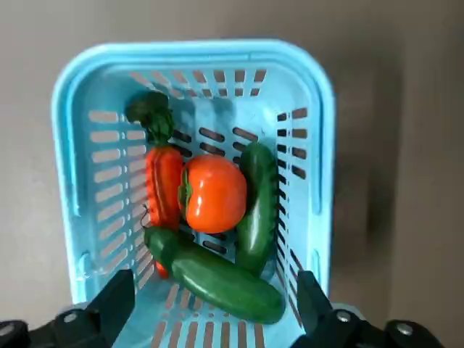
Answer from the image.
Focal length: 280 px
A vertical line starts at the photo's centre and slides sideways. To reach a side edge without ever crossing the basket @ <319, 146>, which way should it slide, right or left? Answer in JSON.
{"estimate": "left"}
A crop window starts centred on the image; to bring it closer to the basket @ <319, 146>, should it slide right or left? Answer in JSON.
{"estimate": "right"}
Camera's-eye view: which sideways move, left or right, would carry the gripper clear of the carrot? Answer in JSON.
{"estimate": "right"}
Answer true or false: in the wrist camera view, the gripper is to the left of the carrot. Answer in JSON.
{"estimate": "false"}
